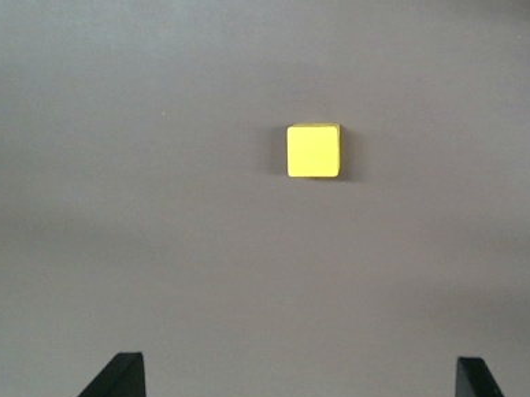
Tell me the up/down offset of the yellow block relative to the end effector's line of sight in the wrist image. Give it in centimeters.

In the gripper frame, the vertical correction needed to align with the yellow block is 5.3 centimetres up.

